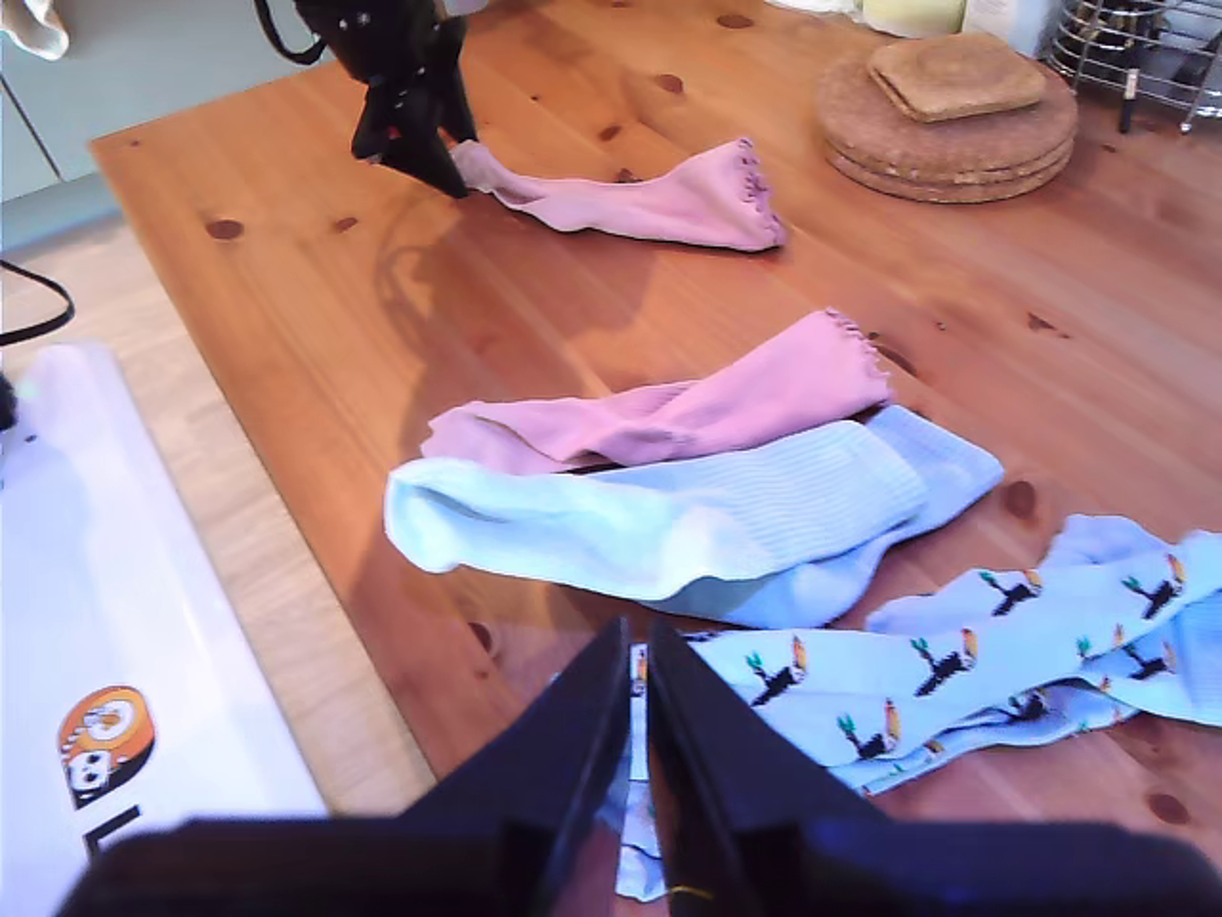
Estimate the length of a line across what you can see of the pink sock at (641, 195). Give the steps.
Physical span ~ 18.8 cm
Edge pixels: (498, 198), (769, 194)
Span in pixels = sqrt((769 - 498)**2 + (198 - 194)**2) = 271 px
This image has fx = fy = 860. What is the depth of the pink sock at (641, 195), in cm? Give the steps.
Distance from the camera = focal length * physical span / span in pixels = 860 * 18.8 / 271 = 59.7 cm
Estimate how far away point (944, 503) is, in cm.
40.3
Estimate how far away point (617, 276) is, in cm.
55.3
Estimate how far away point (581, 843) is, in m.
0.084
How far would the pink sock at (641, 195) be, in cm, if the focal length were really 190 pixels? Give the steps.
Distance from the camera = focal length * physical span / span in pixels = 190 * 18.8 / 271 = 13.2 cm
